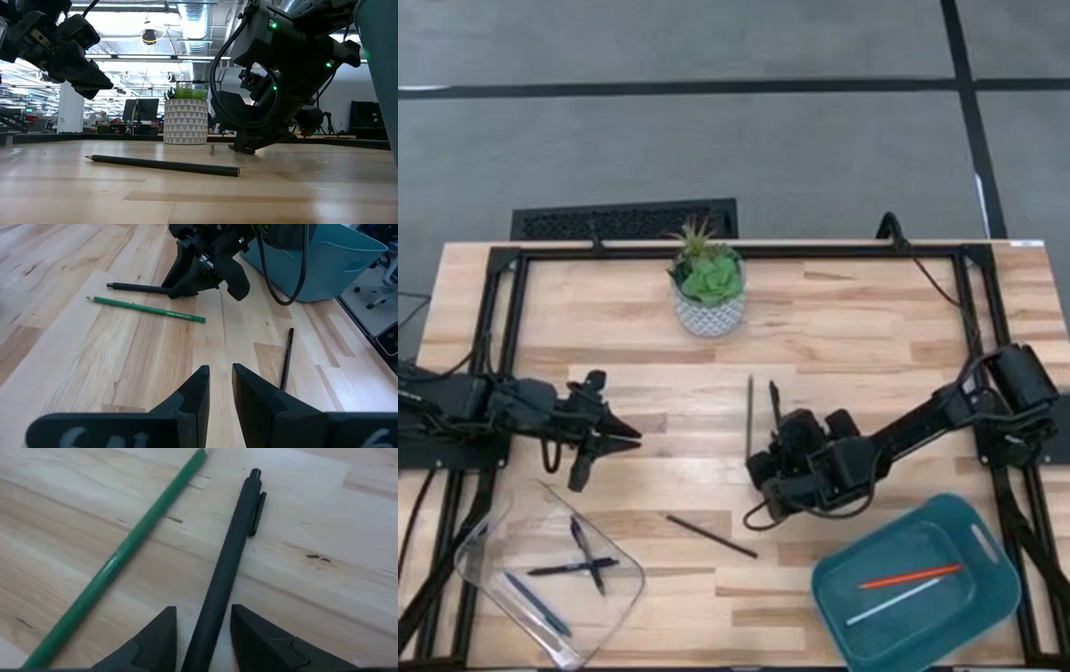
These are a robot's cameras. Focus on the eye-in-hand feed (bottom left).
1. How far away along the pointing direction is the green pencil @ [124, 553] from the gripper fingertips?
2.9cm.
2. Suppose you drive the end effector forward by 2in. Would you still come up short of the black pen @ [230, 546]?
No
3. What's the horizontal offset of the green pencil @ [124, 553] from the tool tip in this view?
I'd say 3.9cm left.
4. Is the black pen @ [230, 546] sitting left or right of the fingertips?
That's right.
